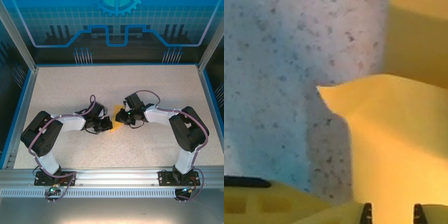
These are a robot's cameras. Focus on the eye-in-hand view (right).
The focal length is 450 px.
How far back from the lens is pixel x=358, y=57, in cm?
13.4 centimeters
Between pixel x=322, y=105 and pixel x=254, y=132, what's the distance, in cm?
4.6 centimeters
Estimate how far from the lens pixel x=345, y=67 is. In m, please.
0.139 meters
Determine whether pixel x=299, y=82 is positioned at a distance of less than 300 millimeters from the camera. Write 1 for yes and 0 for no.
1
